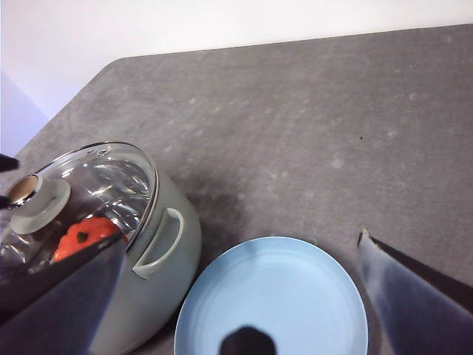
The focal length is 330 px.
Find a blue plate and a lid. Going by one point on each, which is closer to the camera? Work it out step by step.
Blue plate: pixel (279, 286), depth ≈ 38.5 cm
Lid: pixel (107, 179), depth ≈ 46.3 cm
Compare the depths: 38.5 < 46.3
Answer: blue plate
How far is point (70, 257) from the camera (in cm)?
10.3
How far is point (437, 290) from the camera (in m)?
0.088
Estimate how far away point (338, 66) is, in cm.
62.0
